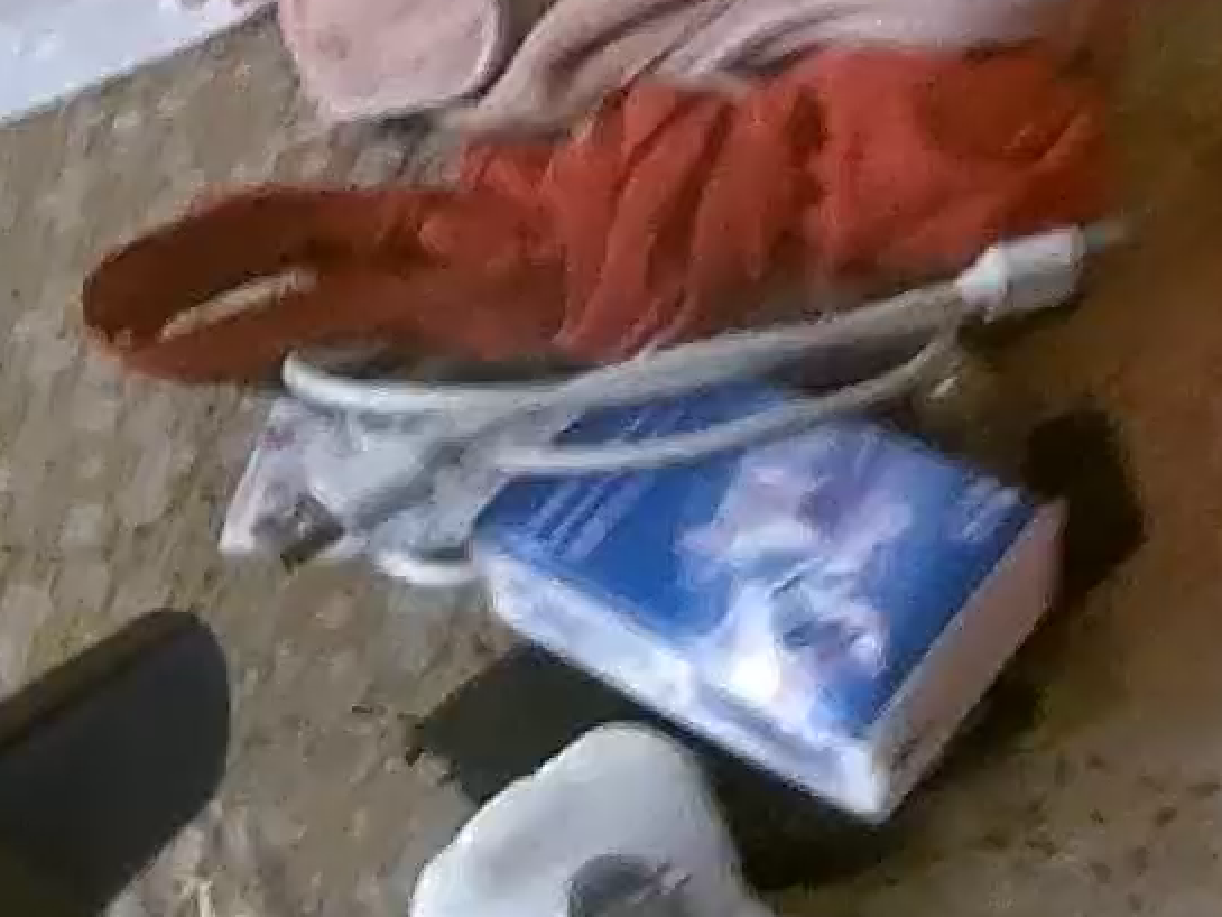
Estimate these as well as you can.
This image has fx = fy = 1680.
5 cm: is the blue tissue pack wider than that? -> Yep
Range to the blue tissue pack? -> About 23.2 cm
